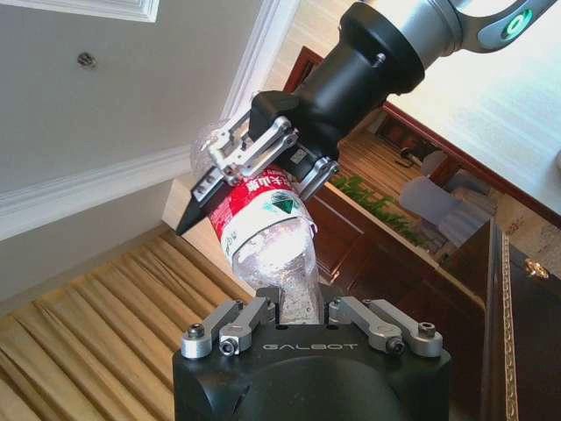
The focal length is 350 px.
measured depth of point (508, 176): 5.7 ft
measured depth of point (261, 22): 7.1 ft
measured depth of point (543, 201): 5.6 ft
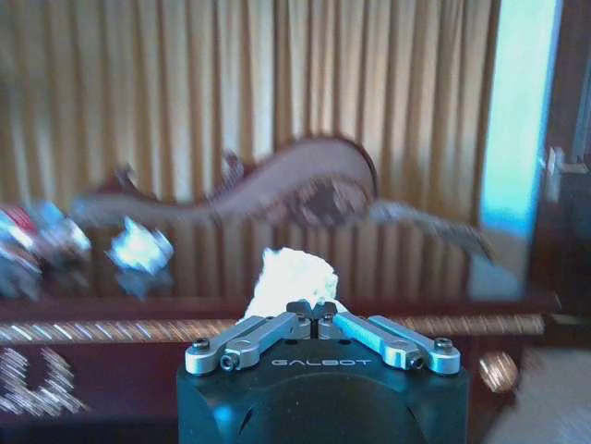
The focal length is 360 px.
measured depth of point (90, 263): 1.7 ft
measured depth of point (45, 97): 7.6 ft
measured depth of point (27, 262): 1.6 ft
